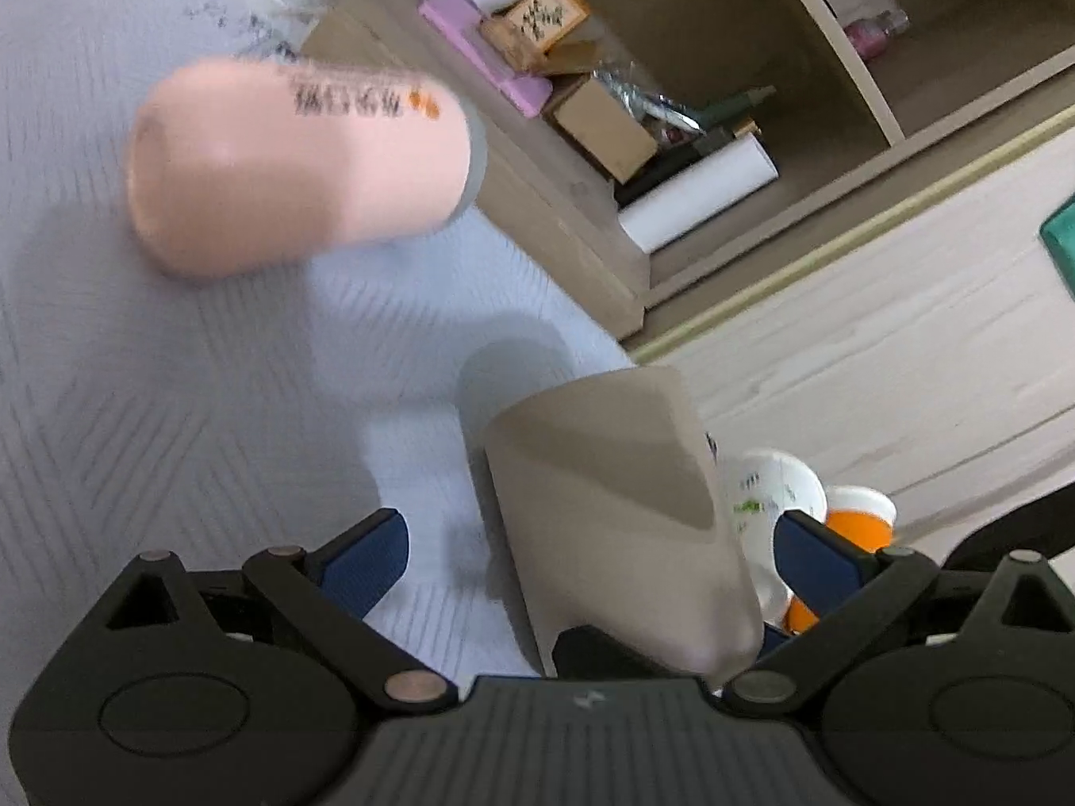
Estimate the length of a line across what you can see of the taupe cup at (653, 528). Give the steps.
True size ≈ 6.9 cm
Edges: (517, 571), (728, 506)
Size in pixels = √((728 - 517)² + (571 - 506)²) = 221 px
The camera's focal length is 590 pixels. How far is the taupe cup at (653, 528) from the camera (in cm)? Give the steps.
Distance = focal length · true size / size in pixels = 590 · 6.9 / 221 = 18.4 cm
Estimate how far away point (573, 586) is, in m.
0.167
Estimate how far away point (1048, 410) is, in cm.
58.5
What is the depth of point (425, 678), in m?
0.062
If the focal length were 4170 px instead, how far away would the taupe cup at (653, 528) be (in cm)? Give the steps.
Distance = focal length · true size / size in pixels = 4170 · 6.9 / 221 = 130.2 cm
